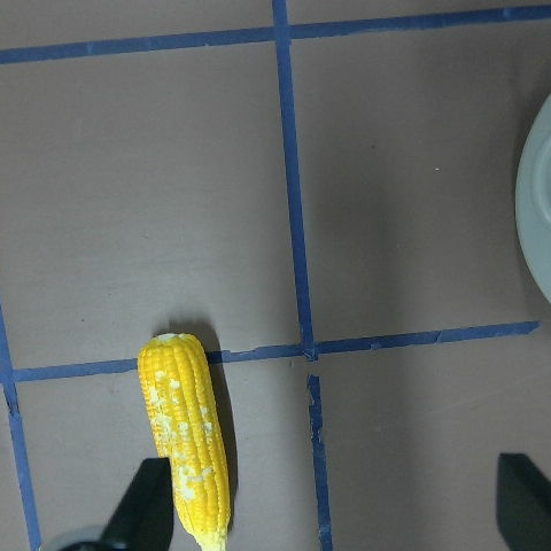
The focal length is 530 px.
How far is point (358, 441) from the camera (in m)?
0.432
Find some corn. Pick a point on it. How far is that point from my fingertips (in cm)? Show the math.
Where the fingertips would meet: pixel (330, 468), depth: about 16.0 cm
Corn: pixel (172, 362), depth: about 37.1 cm
Ahead = object depth - fingertip depth = 37.1 - 16.0 = 21.1 cm
Right of the fingertips: about -9.3 cm
Down from the fingertips: about 0.2 cm
Distance = sqrt(ahead^2 + right^2 + down^2) = sqrt(21.1^2 + (-9.3)^2 + 0.2^2) = 23.1 cm
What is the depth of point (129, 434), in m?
0.427
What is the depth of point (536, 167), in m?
0.287
